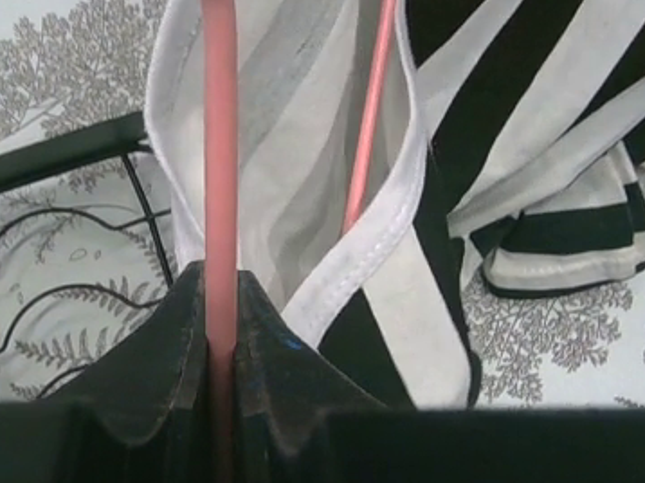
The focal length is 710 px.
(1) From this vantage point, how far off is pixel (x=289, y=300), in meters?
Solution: ~0.183 meters.
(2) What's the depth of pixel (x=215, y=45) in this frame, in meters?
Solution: ~0.090 meters.
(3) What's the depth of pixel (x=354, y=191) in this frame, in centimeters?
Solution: ~19.0 centimeters.
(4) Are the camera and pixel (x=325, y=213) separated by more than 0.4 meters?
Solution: No.
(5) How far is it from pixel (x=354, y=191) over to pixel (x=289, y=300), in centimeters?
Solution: ~3.4 centimeters.
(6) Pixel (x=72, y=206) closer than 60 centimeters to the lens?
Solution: Yes.
